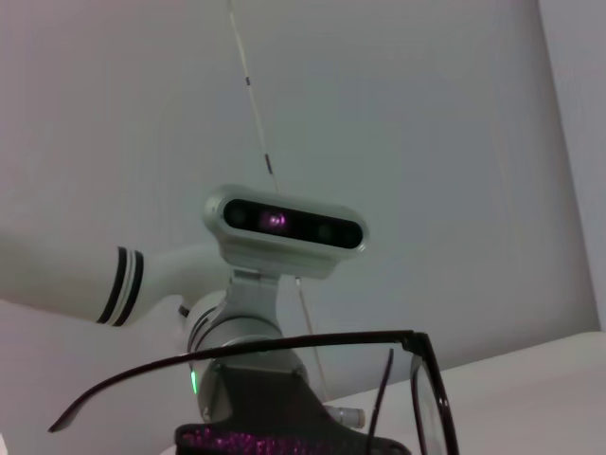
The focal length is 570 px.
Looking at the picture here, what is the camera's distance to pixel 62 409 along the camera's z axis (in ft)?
2.299

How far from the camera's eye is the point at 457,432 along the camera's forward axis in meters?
0.606

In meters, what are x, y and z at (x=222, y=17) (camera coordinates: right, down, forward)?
(-0.100, -0.242, 0.660)

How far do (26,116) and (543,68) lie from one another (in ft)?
2.031

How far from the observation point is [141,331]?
0.700 metres

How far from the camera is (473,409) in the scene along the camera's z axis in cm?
64.6

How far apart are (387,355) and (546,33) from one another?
45.4 cm

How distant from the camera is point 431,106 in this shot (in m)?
0.710

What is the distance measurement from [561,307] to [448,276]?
17.0 cm

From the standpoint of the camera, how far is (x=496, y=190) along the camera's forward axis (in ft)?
2.434

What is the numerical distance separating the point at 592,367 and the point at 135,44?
64.9cm

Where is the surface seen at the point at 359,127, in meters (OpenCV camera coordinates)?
(0.061, -0.124, 0.699)

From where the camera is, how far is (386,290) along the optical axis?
0.736 m

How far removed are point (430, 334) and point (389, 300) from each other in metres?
0.074

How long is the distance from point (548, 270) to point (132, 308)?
1.920 feet

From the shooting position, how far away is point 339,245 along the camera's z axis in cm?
29.1

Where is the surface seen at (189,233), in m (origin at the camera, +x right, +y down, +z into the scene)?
(-0.143, 0.005, 0.688)

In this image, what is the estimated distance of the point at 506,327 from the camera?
773 millimetres
